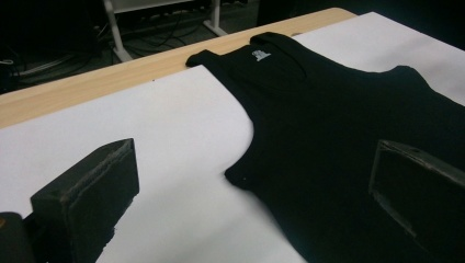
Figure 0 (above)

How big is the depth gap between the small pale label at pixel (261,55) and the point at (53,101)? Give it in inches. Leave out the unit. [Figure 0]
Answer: 3.2
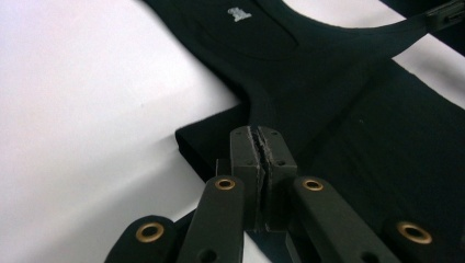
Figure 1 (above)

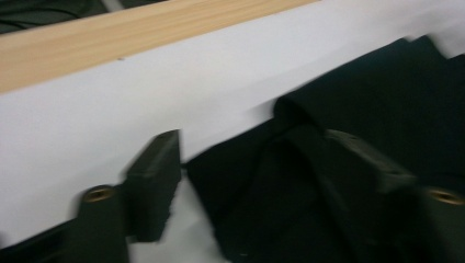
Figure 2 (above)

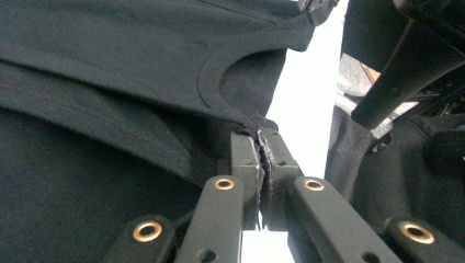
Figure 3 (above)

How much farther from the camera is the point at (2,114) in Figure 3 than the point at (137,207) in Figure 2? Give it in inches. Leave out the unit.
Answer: 1.9
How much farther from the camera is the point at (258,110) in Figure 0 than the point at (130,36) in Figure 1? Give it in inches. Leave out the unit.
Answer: 3.6
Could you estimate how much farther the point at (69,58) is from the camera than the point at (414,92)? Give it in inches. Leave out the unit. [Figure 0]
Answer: 42.1
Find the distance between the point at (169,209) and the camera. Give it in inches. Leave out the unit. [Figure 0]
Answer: 8.8
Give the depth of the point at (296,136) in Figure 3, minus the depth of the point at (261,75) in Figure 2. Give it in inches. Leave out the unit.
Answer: -1.7
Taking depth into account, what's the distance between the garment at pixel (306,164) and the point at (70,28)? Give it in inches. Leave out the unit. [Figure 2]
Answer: 11.3
